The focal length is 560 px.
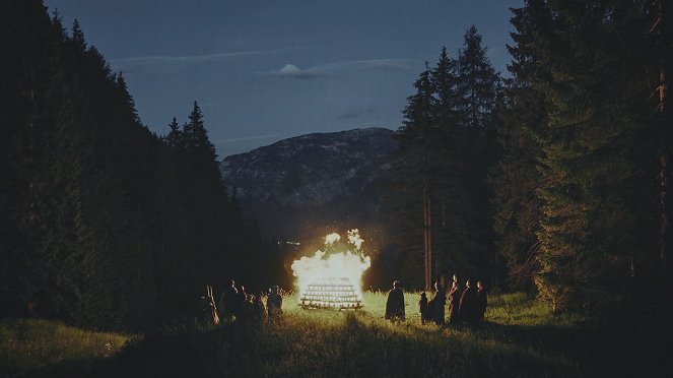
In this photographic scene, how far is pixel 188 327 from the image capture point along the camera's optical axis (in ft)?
61.2

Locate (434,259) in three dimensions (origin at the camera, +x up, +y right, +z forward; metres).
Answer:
(-4.79, 6.68, 37.84)

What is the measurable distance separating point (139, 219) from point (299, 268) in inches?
778

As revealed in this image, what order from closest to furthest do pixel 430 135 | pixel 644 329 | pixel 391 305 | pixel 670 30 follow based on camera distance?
pixel 644 329 < pixel 670 30 < pixel 391 305 < pixel 430 135

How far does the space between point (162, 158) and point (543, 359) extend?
34058mm

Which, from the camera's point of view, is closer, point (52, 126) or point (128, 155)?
point (52, 126)

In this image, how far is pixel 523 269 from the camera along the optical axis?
28.1 metres

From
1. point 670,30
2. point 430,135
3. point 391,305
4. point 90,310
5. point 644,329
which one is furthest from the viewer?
point 430,135

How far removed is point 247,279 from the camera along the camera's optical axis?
60.9 meters

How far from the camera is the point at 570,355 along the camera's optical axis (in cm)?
1466

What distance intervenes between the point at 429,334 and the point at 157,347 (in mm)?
8167

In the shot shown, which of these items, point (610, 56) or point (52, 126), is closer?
point (610, 56)

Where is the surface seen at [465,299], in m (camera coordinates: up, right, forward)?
(-4.00, 4.69, 20.28)

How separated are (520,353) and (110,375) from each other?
11058mm

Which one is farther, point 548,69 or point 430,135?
point 430,135

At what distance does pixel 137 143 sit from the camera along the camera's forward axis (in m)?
43.8

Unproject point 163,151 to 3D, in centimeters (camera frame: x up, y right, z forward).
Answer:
(280, -1302, 4209)

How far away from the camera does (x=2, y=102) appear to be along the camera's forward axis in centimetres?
2328

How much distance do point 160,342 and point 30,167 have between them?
36.9 feet

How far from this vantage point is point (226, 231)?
54.4m

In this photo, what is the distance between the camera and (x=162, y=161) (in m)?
41.7

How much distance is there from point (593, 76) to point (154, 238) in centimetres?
3471

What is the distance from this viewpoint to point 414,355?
13.6 metres
